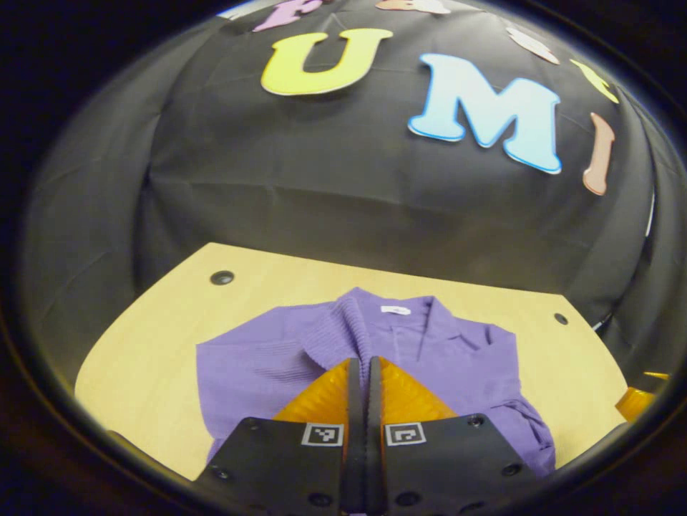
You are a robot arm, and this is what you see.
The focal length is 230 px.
Estimate how far from the lens point (436, 266) is. Measure in centimetres. 55.6 cm
Of point (547, 259) and the cardigan seen at (457, 352), is the latter farther from the camera? Write 1 for yes and 0 for no. 0
How much more depth does point (513, 235) have than point (521, 341) in centimetres? 13.1 cm
I want to know how far point (547, 259) is from the cardigan seen at (457, 352). Measure in centimetres. 47.9 cm
Which of these is closer to the viewer: point (218, 316) or point (539, 221)? point (218, 316)
camera to point (493, 329) distance pls
Measure in centimetres. 32.9 cm
Distance between point (436, 266) and point (521, 341) please
Measure in centimetres. 30.5 cm
